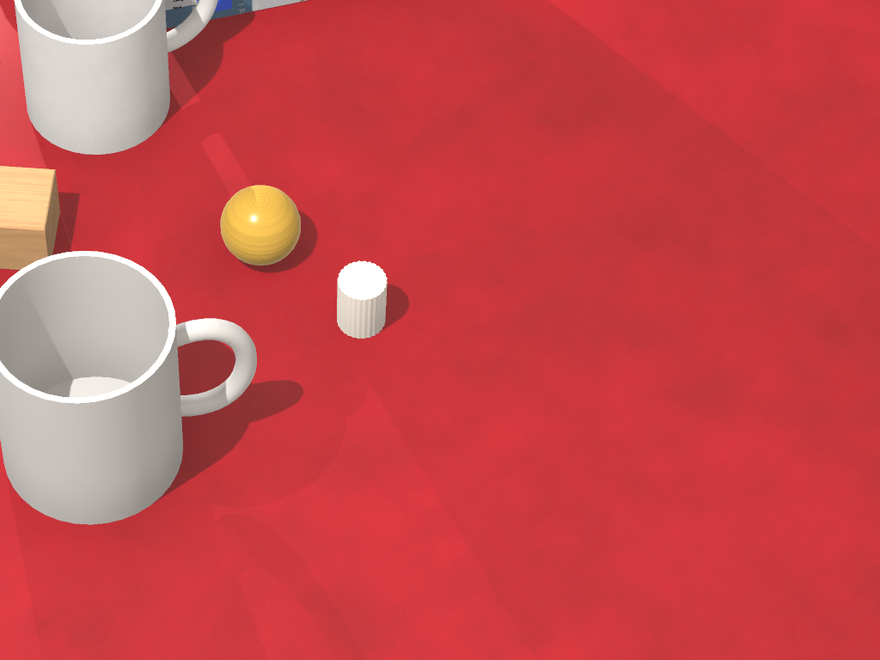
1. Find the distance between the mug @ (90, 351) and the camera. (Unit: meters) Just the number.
1.29
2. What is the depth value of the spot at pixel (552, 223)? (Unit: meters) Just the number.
1.38
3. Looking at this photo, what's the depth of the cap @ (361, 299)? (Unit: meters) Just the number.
1.31
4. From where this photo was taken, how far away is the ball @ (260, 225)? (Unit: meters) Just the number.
1.33
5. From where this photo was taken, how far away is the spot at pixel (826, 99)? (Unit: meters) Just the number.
1.44
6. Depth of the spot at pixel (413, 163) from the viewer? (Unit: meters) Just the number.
1.40
